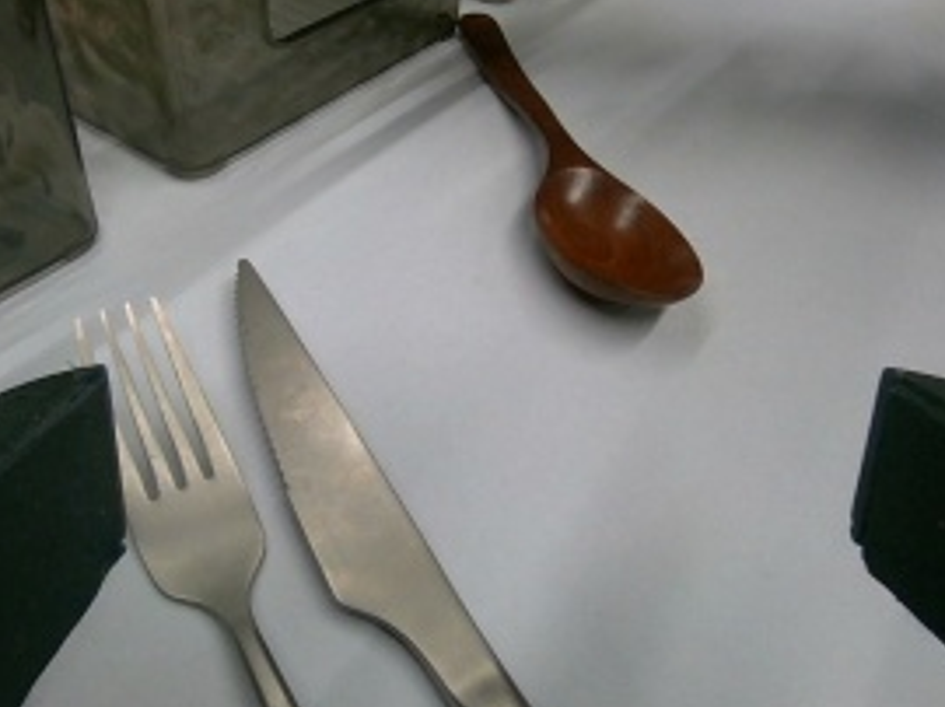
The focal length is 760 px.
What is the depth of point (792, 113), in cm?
29.4
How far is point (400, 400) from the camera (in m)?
0.183
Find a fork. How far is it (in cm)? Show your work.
Location: (194, 523)
Edges: (140, 556), (258, 523)
Apparent span = √((258 − 140)² + (556 − 523)²) = 123 px
Real span ≈ 2.3 cm
Depth = focal length × real span / apparent span = 760 × 2.3 / 123 = 14.2 cm
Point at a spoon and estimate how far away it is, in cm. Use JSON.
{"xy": [617, 246], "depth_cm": 20.5}
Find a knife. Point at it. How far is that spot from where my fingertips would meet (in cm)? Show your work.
Where the fingertips would meet: pixel (485, 393), depth ≈ 11.4 cm
Knife: pixel (379, 568), depth ≈ 14.9 cm
Forward = object depth − fingertip depth = 14.9 − 11.4 = 3.5 cm
Right of the fingertips ≈ -1.8 cm
Down from the fingertips ≈ 3.7 cm
Straight-line distance = √(forward² + right² + down²) = √(3.5² + (-1.8)² + 3.7²) = 5.4 cm
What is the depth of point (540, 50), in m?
0.314
